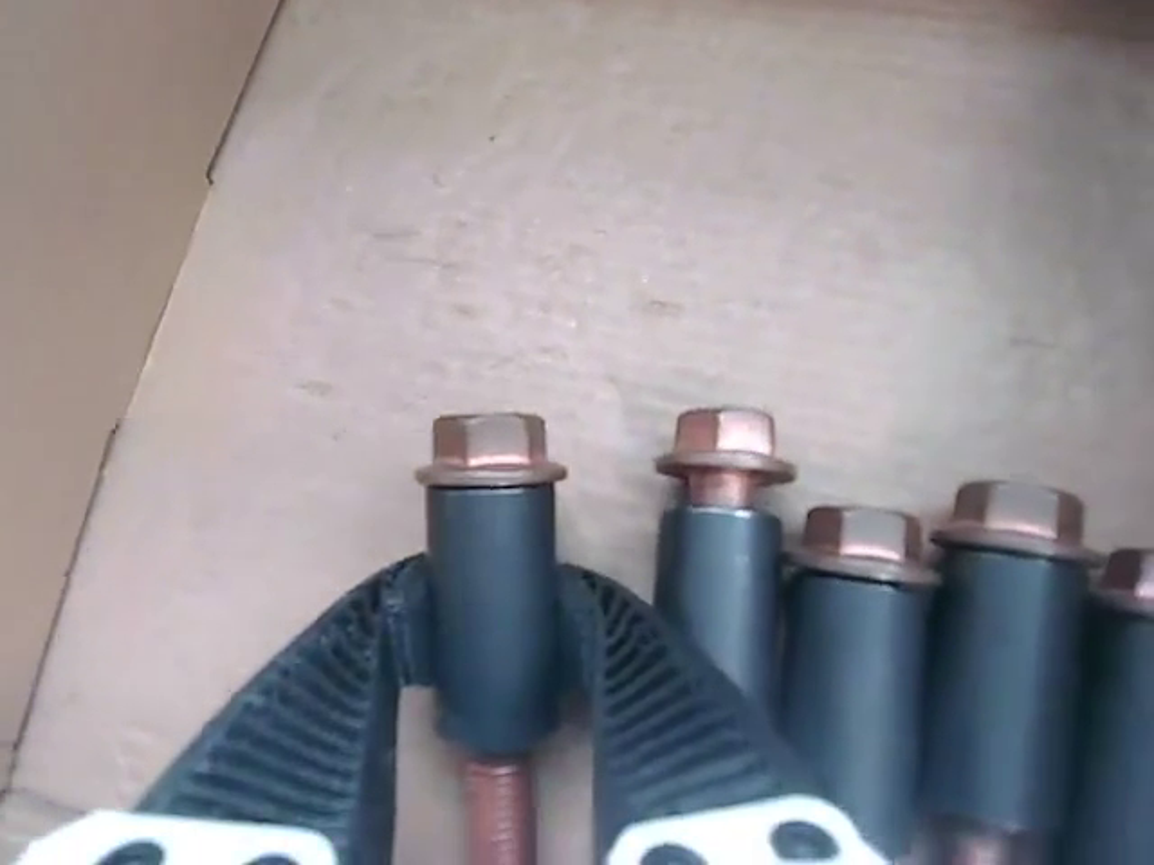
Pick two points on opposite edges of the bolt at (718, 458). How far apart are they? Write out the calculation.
Real span ≈ 1.8 cm
Endpoints: (659, 458), (779, 458)
Span in pixels = 779 − 659 = 120 px
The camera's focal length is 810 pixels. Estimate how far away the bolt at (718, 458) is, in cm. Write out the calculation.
Distance = focal length × real span ÷ span in pixels = 810 × 1.8 ÷ 120 = 12.2 cm
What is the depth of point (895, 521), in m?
0.11
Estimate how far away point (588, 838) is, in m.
0.13
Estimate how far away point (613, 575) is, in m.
0.14
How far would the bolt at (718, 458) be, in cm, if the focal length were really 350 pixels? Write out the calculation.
Distance = focal length × real span ÷ span in pixels = 350 × 1.8 ÷ 120 = 5.2 cm
